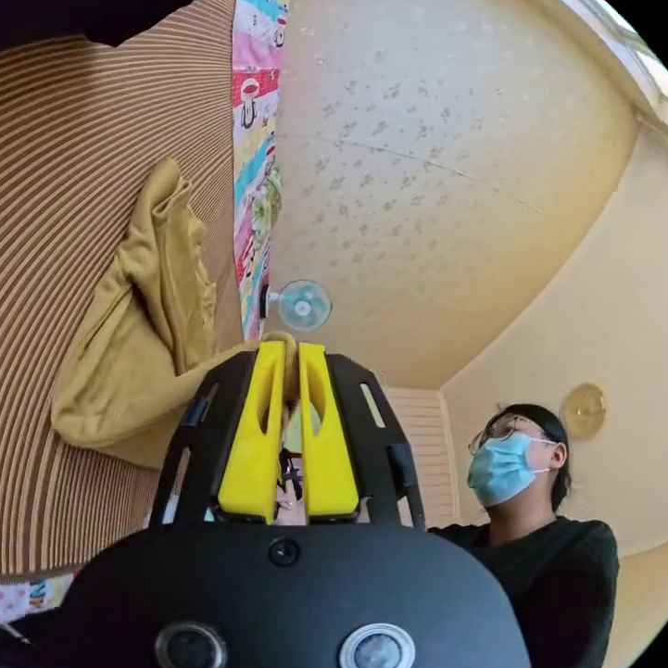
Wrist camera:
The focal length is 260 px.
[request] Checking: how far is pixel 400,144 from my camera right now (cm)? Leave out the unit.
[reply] 116.3
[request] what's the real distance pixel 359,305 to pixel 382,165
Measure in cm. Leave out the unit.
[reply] 109.8
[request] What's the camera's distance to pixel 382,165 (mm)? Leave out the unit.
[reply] 1256
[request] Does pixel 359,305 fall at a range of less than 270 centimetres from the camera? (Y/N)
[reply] Y.
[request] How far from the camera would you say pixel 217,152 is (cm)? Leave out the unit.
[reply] 45.3
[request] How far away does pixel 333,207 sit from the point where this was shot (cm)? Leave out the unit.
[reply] 145.3
